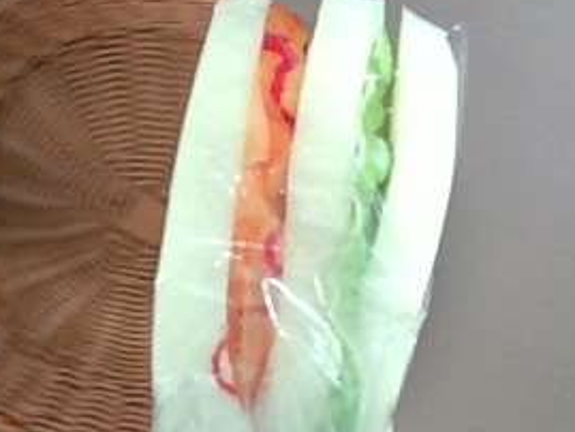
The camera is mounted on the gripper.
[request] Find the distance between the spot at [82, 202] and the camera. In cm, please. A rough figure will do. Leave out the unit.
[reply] 51
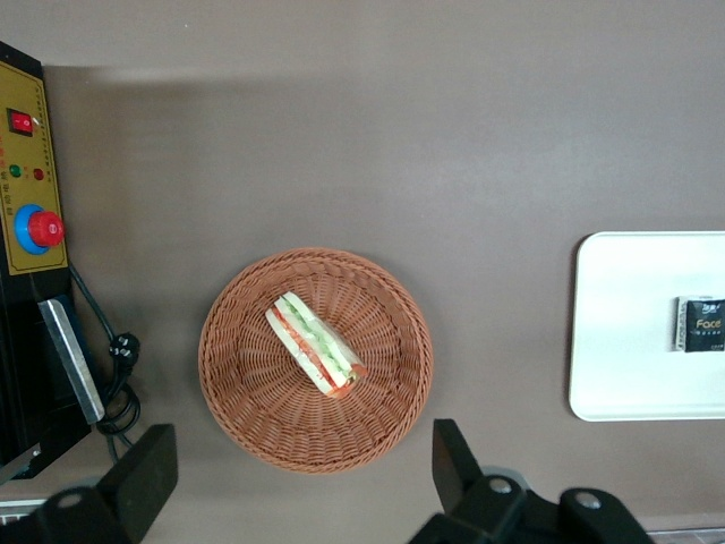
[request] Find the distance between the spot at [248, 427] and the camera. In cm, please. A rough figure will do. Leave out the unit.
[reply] 58
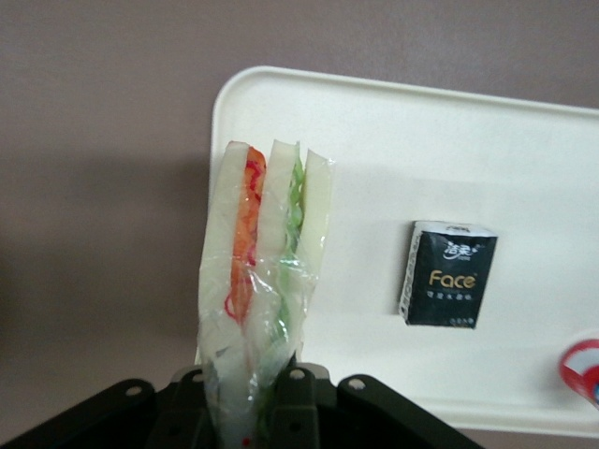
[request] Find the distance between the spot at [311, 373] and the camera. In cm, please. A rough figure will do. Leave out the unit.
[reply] 12
